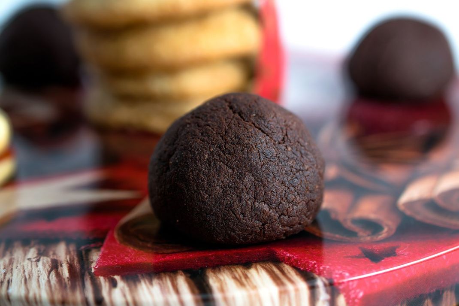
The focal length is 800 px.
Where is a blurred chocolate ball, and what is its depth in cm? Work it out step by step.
Position in the image: (401, 61)
Opposite edges: (347, 65), (452, 57)
Size in the image = √((452 − 347)² + (65 − 57)²) = 105 px
Physical size ≈ 2.9 cm
Distance from the camera = focal length × physical size ÷ size in the image = 800 × 2.9 ÷ 105 = 22.1 cm
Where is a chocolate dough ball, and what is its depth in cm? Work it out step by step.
Position in the image: (237, 171)
Opposite edges: (150, 176), (323, 169)
Size in the image = √((323 − 150)² + (176 − 169)²) = 173 px
Physical size ≈ 3.3 cm
Distance from the camera = focal length × physical size ÷ size in the image = 800 × 3.3 ÷ 173 = 15.3 cm
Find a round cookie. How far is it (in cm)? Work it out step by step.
Position in the image: (175, 43)
Opposite edges: (84, 54), (259, 32)
Size in the image = √((259 − 84)² + (54 − 32)²) = 176 px
Physical size ≈ 4.5 cm
Distance from the camera = focal length × physical size ÷ size in the image = 800 × 4.5 ÷ 176 = 20.5 cm
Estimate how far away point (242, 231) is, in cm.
14.7
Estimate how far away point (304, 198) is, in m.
0.151
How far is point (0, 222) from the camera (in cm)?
16.5
